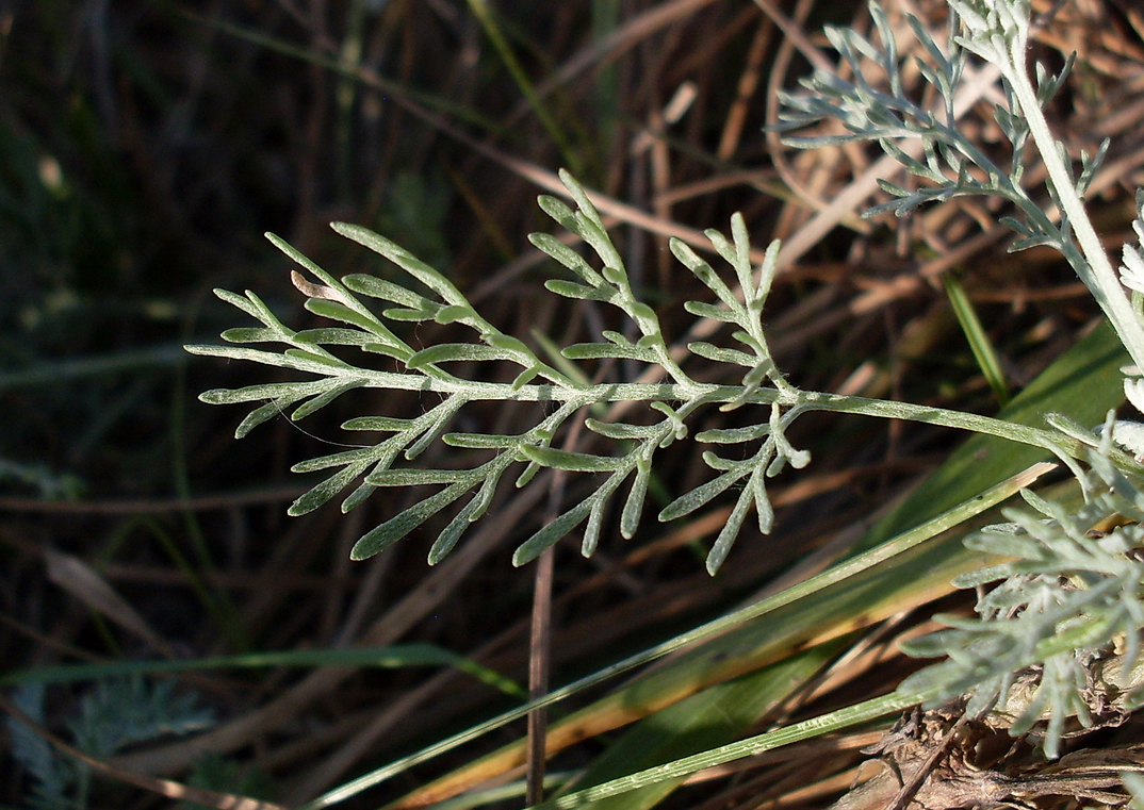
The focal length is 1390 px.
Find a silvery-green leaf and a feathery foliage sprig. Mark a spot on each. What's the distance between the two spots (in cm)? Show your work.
Silvery-green leaf: at (406, 523), depth ≈ 8.7 cm
Feathery foliage sprig: at (523, 389), depth ≈ 8.9 cm
Offset across the image ≈ 1.1 cm
Depth offset = 8.9 − 8.7 = 0.2 cm
Total distance = √(offset across the image² + depth offset²) = √(1.1² + 0.2²) = 1.1 cm
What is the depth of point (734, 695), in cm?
10.9
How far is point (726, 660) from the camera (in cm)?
10.9
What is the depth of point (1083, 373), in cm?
10.8
